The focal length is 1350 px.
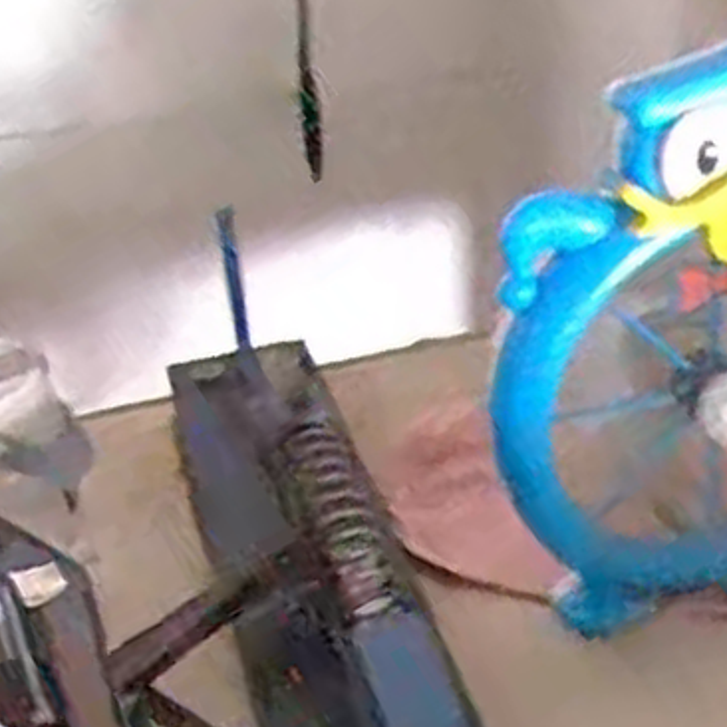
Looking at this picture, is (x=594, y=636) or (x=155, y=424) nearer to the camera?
(x=594, y=636)

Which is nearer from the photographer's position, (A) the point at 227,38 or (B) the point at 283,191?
(A) the point at 227,38

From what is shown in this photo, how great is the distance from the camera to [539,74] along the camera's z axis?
1.411 m

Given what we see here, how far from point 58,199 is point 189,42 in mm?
226

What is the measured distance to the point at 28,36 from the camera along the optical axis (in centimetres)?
73.8

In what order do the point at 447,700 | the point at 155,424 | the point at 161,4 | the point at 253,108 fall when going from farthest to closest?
the point at 253,108 → the point at 161,4 → the point at 155,424 → the point at 447,700

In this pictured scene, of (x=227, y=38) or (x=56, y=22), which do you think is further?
(x=227, y=38)

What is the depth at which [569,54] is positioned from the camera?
1.382m

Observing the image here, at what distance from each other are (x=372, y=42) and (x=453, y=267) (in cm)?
40.5

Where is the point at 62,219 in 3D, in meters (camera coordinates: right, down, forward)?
(-0.298, -0.142, 1.334)

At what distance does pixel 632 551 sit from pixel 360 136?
0.748 meters

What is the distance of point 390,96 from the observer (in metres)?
1.358

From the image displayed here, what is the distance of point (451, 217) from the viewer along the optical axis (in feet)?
5.093

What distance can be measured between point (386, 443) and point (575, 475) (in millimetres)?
200

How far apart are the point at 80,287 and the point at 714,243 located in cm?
90.4

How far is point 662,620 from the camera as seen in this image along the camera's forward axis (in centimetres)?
75.8

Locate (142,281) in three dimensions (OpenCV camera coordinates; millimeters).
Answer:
(-239, -88, 1449)

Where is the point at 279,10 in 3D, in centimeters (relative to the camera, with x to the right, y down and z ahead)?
(-7.4, -30.9, 119.4)

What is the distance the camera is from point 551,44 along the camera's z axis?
1.362 meters

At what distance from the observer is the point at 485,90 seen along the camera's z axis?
1.408 meters

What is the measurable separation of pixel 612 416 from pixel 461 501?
0.511 ft

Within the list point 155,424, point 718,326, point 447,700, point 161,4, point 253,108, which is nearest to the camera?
point 447,700

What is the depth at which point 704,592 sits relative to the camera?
757mm
